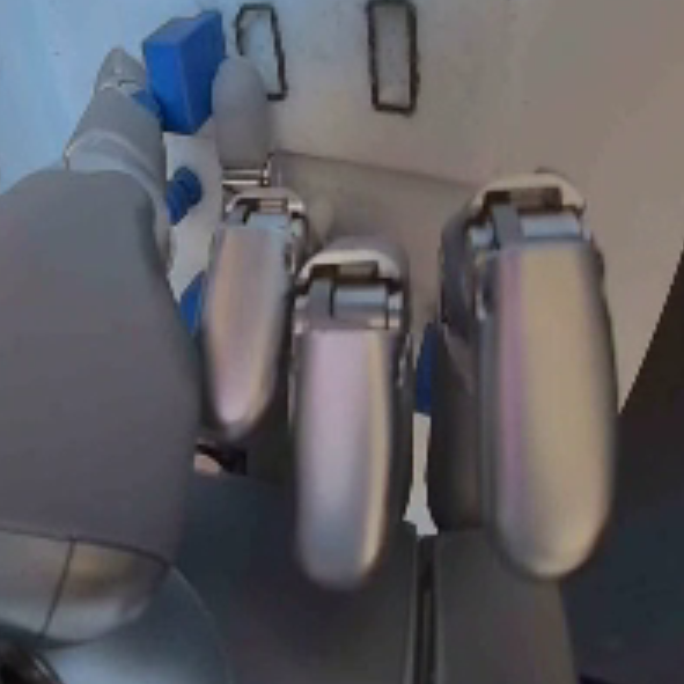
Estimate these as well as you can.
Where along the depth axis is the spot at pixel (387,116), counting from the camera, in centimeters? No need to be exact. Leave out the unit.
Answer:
11
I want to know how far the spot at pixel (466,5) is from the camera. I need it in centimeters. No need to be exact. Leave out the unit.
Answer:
9
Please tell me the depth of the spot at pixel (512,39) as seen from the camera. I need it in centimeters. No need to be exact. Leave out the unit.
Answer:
10
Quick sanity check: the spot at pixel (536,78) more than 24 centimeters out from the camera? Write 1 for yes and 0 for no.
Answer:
0
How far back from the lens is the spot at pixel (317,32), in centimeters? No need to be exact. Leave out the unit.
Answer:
11
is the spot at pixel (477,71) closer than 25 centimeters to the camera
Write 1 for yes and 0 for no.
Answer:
1
